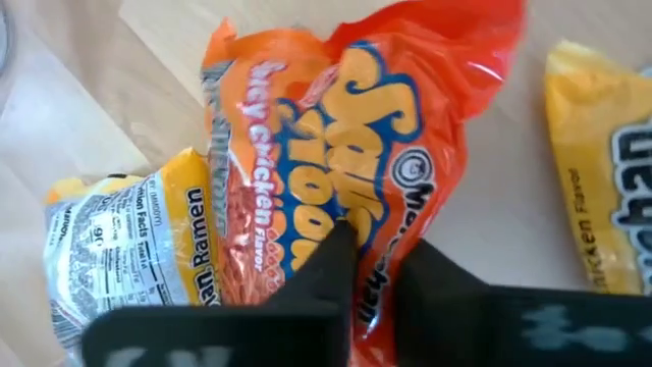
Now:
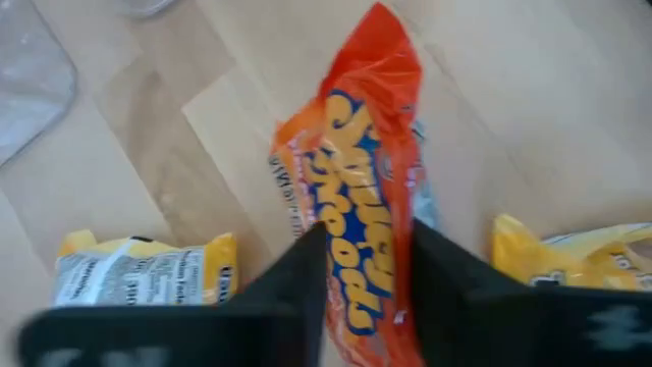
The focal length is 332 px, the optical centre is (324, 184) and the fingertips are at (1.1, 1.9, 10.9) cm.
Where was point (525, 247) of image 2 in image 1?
[600, 86]
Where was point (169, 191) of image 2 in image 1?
[135, 118]
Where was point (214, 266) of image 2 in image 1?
[176, 189]
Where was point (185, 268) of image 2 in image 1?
[143, 197]
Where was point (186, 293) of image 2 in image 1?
[150, 224]
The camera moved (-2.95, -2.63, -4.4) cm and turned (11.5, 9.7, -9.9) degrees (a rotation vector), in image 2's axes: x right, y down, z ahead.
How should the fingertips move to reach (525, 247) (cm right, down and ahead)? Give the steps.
Match in image 1: (600, 86)
Lens distortion: small
Without the rotation = (600, 86) rotated by (-11.5, -9.7, 9.9) degrees = (517, 199)
Parallax in y = 199 − 247 = -48 px
Pixels from centre = 199 − 184 = 15 px
Depth = (focal length × move down − pixels from centre × move ahead) / parallax = (332 × (-2.63) − 15 × (-4.4)) / (-48) = (-873.16 − (-66)) / (-48) = -807.16 / (-48) = 16.8 cm
Right of the camera = (x − centre x) × depth / focal length = (525 − 324) × 16.8 / 332 = 10.2 cm
Down from the camera = (y − centre y) × depth / focal length = (247 − 184) × 16.8 / 332 = 3.2 cm
Offset = (right, down, depth) − fingertips = (10.2, 3.2, 16.8) − (1.1, 1.9, 10.9) = (9.1, 1.3, 5.9) cm
Between the fingers? no
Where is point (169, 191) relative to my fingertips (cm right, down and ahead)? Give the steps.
Match in image 1: (135, 118)
Lens distortion: small
Without the rotation = (135, 118) rotated by (-11.5, -9.7, 9.9) degrees = (70, 143)
Parallax in x = 70 − 169 = -99 px
Pixels from centre = 70 − 324 = -254 px
Depth = (focal length × move right − pixels from centre × move ahead) / parallax = (332 × (-2.95) − (-254) × (-4.4)) / (-99) = (-979.4 − 1117.6) / (-99) = -2097 / (-99) = 21.2 cm
Right of the camera = (x − centre x) × depth / focal length = (169 − 324) × 21.2 / 332 = -9.9 cm
Down from the camera = (y − centre y) × depth / focal length = (191 − 184) × 21.2 / 332 = 0.4 cm
Offset = (right, down, depth) − fingertips = (-9.9, 0.4, 21.2) − (1.1, 1.9, 10.9) = (-11.0, -1.5, 10.3) cm
Between the fingers? no
